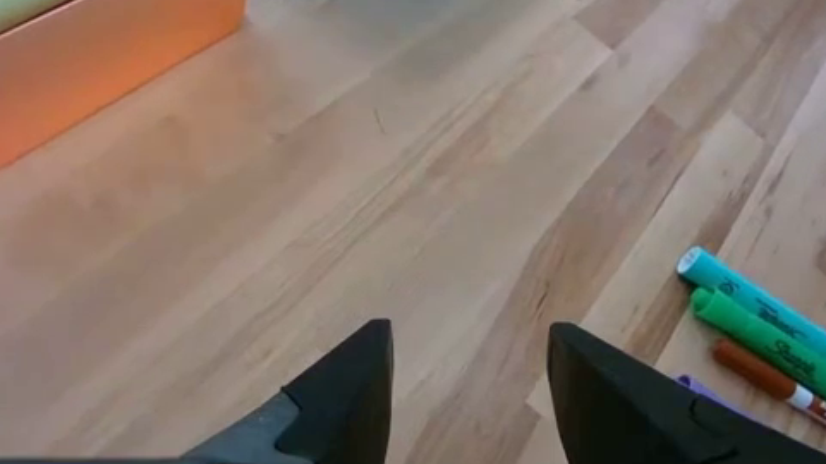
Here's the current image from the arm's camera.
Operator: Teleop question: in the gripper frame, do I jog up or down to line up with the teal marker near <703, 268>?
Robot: Down.
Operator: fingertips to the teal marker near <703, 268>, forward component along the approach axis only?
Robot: Roughly 19.3 cm.
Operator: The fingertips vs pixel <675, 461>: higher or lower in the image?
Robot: Higher.
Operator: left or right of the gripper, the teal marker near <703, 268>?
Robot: Right.
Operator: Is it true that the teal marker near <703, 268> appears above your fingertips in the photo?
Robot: Yes.
